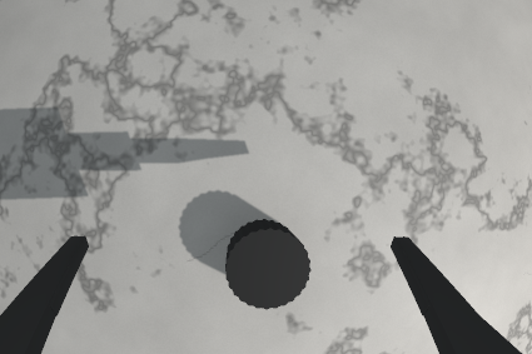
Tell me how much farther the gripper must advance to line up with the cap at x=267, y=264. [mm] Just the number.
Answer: 20
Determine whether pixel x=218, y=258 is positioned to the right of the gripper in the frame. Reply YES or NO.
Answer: NO
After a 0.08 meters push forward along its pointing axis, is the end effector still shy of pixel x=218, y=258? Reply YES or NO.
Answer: NO
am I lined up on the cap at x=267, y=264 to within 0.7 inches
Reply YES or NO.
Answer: NO
